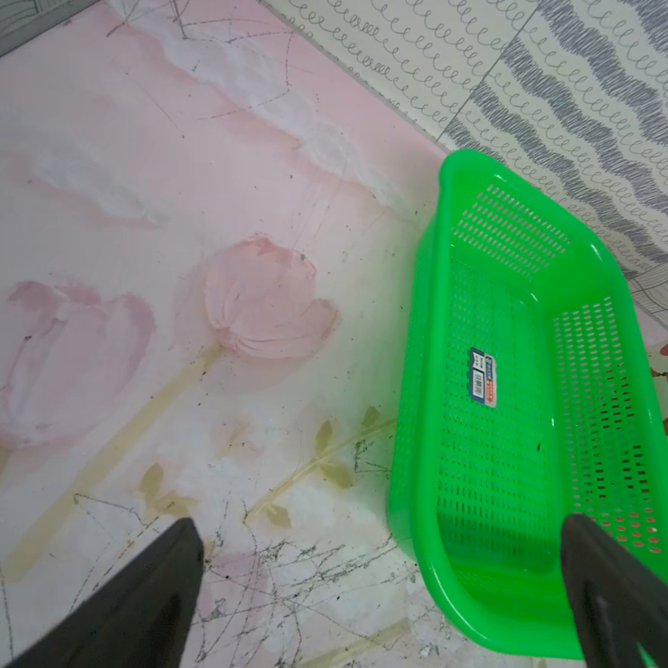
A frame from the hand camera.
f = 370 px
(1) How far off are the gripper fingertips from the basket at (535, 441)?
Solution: ~33.9cm
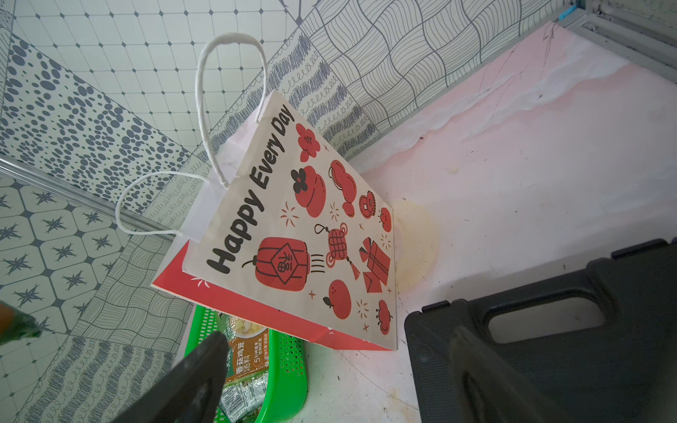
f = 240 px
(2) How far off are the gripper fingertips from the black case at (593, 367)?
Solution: ~18.7cm
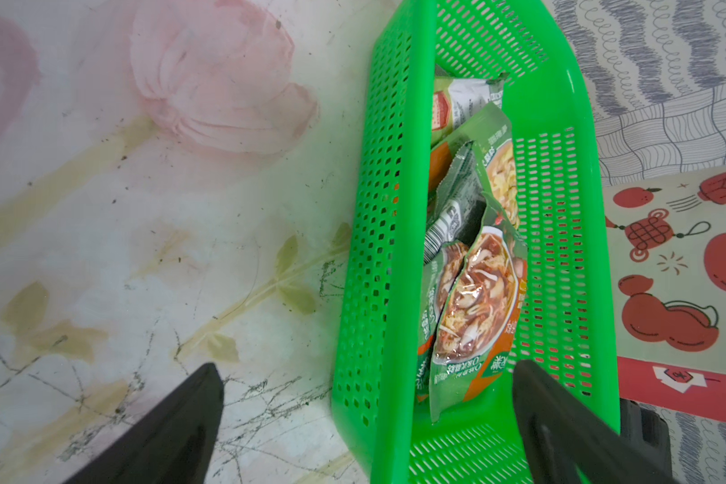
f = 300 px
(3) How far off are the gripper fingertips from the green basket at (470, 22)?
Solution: ~28.4cm
